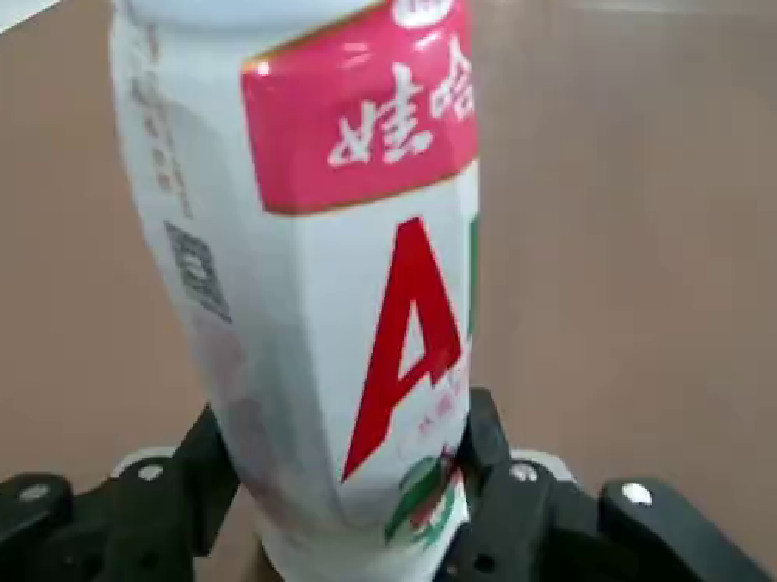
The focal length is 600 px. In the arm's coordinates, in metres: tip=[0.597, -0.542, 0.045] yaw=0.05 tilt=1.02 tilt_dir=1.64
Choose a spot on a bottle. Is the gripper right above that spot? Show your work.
Bottle: pixel (294, 98)
Where the gripper would land: (368, 498)
Error right in the picture ≈ 0.004 m
Error up in the picture ≈ -0.031 m, ignoring height (the point only appears above the landing spot because of the viewpoint)
Picture right, in the arm's axes = (cos(yaw), sin(yaw)) = (cos(0.05), sin(0.05)) = (0.999, 0.050)
Picture up, in the arm's axes = (-sin(yaw), cos(yaw)) = (-0.050, 0.999)
Move = error right × picture right + error up × picture up = 0.004 × (0.999, 0.050) + (-0.031) × (-0.050, 0.999) = (0.006, -0.031) m
New position = tip + move = (0.597, -0.542) + (0.006, -0.031) = (0.603, -0.573) m
Length of the move = √(0.006² + (-0.031)²) = 0.032 m
Lined up (within 0.02 m)? 0.032 ≥ 0.02, so no
